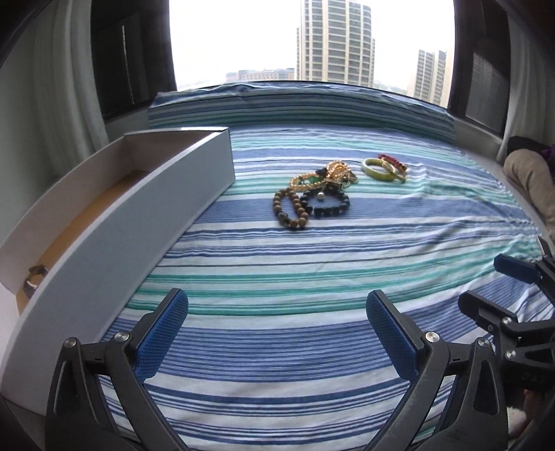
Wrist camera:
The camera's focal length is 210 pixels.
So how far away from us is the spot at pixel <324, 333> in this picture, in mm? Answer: 175 mm
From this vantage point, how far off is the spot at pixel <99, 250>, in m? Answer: 0.149 m
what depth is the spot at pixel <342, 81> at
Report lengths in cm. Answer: 67.0 cm
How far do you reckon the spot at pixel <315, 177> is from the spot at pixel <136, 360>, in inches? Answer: 13.6 in
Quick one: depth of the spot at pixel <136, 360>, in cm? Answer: 5.5 cm
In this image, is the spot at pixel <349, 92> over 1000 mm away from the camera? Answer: Nope
